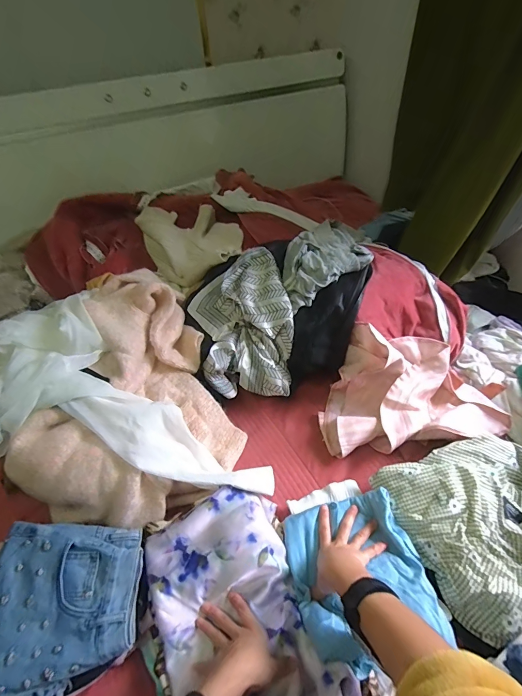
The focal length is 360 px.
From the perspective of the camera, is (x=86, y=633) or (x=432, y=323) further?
(x=432, y=323)

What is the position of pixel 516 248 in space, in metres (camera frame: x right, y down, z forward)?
(0.764, -0.298, 1.077)

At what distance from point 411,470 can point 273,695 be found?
383 millimetres

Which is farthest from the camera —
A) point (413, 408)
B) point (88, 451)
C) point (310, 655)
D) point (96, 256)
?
point (96, 256)

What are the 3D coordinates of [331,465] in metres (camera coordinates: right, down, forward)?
(0.143, 0.240, 0.732)

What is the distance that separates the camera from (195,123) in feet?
5.547

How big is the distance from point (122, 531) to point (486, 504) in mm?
593

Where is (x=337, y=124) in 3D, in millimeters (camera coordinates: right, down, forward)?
(310, -908, 1463)

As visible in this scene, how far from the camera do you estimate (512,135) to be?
76.4 centimetres

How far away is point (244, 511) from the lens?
60.7 centimetres

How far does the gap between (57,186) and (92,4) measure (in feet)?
2.007

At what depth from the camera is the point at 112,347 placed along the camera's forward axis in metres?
0.704

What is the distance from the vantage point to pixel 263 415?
0.825 meters

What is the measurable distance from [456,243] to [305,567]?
830mm

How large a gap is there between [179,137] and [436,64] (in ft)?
3.728

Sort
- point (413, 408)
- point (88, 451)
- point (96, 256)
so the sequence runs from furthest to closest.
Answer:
1. point (96, 256)
2. point (413, 408)
3. point (88, 451)

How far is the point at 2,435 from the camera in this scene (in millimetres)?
615

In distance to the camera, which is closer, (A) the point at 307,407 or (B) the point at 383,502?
(B) the point at 383,502

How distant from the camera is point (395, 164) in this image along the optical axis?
1238mm

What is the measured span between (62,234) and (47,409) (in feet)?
2.062

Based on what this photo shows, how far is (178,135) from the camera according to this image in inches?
66.39

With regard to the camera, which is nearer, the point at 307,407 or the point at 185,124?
the point at 307,407

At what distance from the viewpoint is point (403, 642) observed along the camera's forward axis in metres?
0.383
